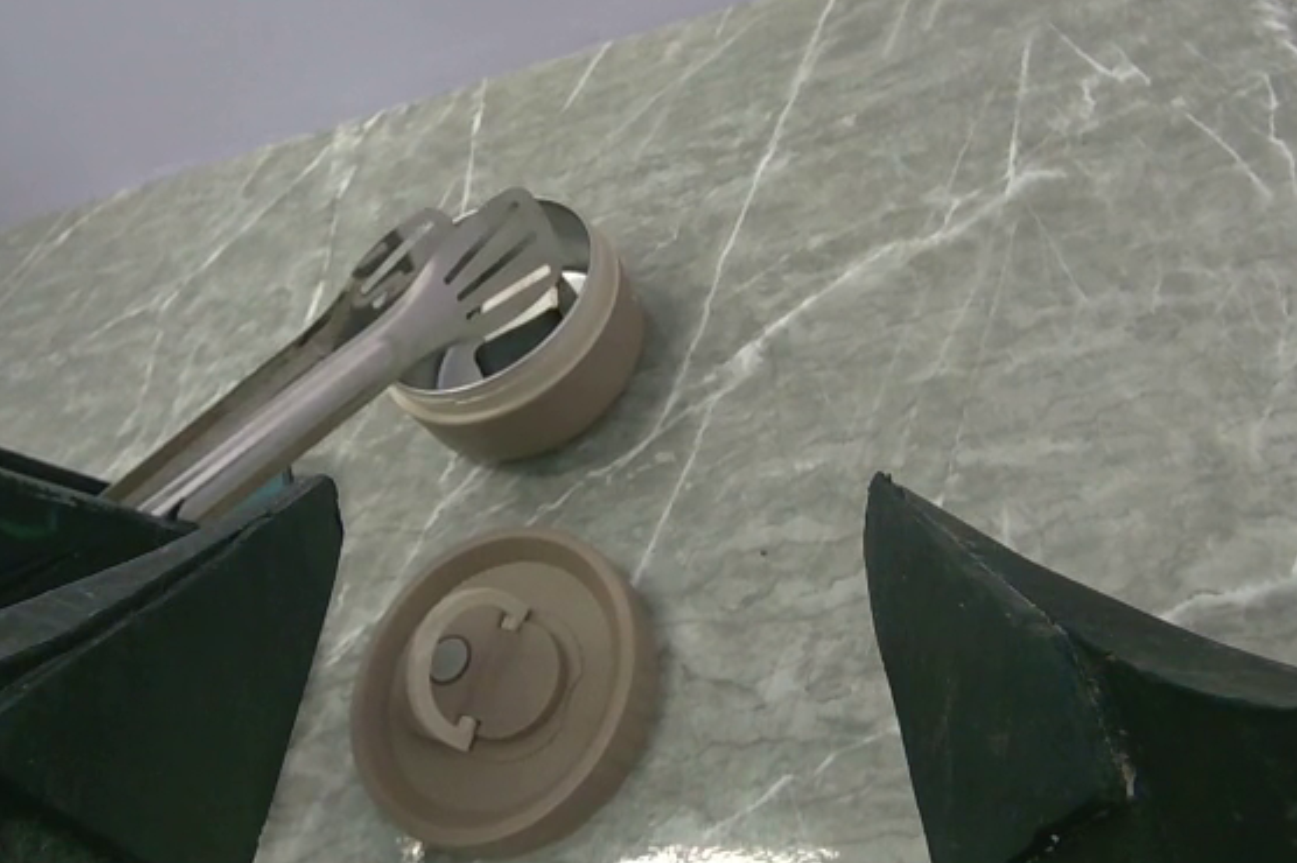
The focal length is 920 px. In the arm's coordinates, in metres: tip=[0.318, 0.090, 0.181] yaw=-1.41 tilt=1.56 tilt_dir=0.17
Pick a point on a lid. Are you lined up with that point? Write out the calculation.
Lid: at (505, 696)
Spot straight below the gripper: (855, 788)
Offset right in the image ≈ -0.112 m
Offset up in the image ≈ 0.037 m
Image right, in the arm's axes = (cos(yaw), sin(yaw)) = (cos(-1.41), sin(-1.41)) = (0.160, -0.987)
Image up, in the arm's axes = (-sin(yaw), cos(yaw)) = (0.987, 0.160)
Move = offset right · image right + offset up · image up = -0.112 · (0.160, -0.987) + 0.037 · (0.987, 0.160) = (0.019, 0.116) m
Goal = tip + move = (0.318, 0.090) + (0.019, 0.116) = (0.337, 0.206) m
Length of the move = √(0.019² + 0.116²) = 0.118 m
Lined up (within 0.02 m)? 0.118 ≥ 0.02, so no
